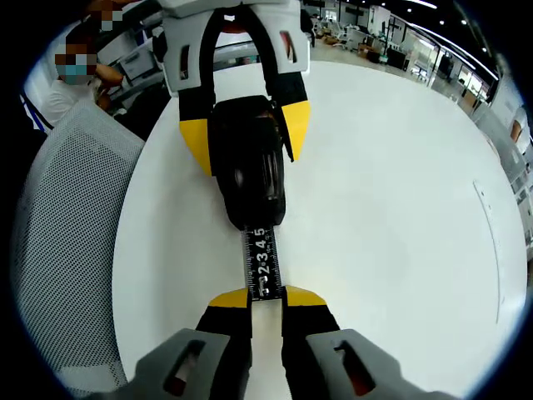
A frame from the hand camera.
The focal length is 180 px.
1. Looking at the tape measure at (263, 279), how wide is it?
2.2 cm
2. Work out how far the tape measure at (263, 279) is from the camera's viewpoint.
11.1 cm
